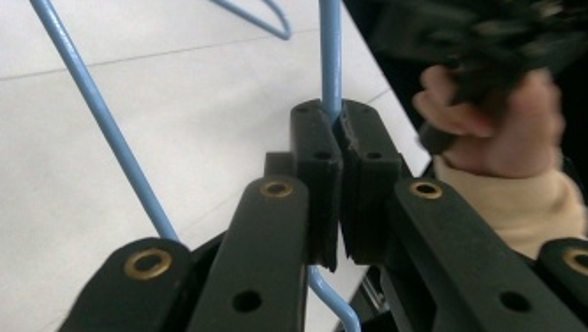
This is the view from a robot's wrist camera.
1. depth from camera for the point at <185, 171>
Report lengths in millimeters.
208 mm.
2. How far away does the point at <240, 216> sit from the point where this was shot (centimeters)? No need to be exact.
7 cm.
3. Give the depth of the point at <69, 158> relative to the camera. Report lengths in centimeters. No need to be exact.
17 cm.
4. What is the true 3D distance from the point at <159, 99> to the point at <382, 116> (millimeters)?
287 mm.
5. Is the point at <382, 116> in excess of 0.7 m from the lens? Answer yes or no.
No.
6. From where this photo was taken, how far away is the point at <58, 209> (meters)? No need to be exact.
0.15 m.
